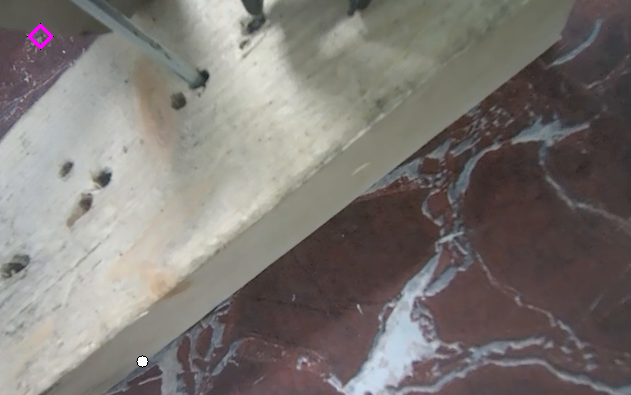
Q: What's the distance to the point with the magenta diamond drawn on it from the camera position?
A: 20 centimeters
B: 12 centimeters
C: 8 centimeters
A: A
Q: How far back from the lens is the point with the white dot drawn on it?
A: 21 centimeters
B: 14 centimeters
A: B
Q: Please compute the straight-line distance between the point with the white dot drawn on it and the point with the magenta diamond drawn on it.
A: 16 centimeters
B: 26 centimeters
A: A
